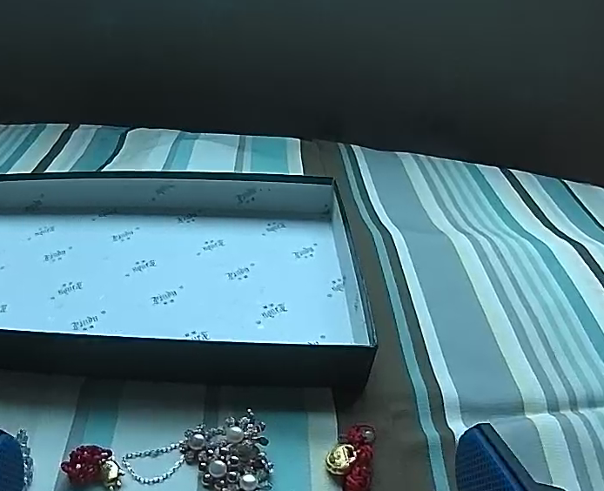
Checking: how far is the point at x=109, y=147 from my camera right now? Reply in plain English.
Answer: That's 62.1 cm.
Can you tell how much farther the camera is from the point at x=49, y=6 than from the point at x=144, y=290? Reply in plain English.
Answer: Something like 40.1 cm.
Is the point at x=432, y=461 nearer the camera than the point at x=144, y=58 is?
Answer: Yep
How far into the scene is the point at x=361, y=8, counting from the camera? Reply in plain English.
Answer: That's 80.0 cm.
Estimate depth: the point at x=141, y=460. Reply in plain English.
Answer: It's roughly 25.8 cm from the lens.
